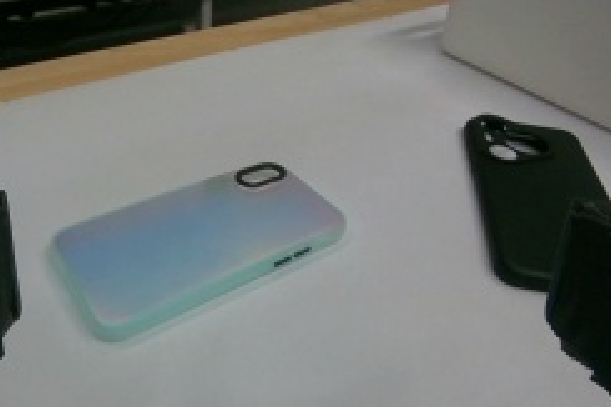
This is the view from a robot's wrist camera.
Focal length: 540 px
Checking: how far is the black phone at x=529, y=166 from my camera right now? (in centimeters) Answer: Depth: 34.6 cm.
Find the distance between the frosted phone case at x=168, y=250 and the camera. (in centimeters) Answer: It's about 27.2 cm away.
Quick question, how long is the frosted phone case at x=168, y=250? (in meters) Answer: I'd put the frosted phone case at x=168, y=250 at 0.144 m.
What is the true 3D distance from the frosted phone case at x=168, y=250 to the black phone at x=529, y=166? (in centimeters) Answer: Best guess: 24.0 cm.
